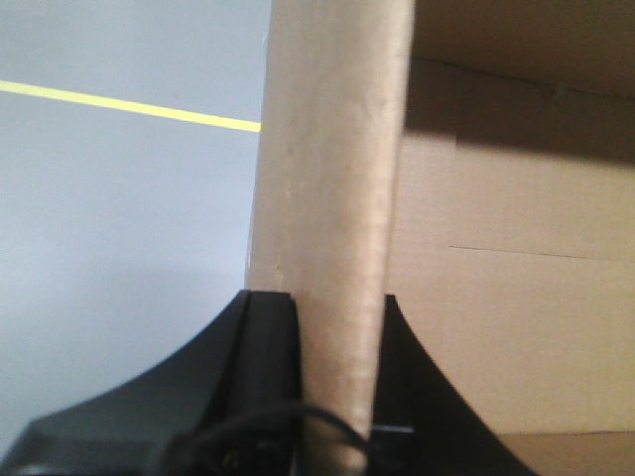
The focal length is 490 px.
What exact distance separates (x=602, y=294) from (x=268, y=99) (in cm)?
30.2

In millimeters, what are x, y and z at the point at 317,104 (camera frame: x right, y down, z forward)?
(2, -25, 111)

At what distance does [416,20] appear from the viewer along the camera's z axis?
0.948ft

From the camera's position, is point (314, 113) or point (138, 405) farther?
point (314, 113)

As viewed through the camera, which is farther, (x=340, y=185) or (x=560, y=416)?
(x=560, y=416)

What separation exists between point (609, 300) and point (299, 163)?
0.357 m

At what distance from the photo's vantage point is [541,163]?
35.8 cm

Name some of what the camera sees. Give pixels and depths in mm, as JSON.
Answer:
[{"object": "box", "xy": [331, 149], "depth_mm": 96}]

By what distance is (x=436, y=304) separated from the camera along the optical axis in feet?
1.117

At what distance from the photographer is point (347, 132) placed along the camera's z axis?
0.290 ft

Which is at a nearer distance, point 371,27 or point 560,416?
point 371,27

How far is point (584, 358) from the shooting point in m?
0.367

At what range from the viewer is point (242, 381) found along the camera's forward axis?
8.1 centimetres

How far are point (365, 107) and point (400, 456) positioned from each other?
5.5 centimetres

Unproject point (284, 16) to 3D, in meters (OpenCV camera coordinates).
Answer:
(-0.008, -0.074, 0.182)

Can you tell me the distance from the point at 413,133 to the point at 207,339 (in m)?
0.271

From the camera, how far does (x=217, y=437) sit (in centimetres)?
6.5

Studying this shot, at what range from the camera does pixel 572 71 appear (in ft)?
1.099
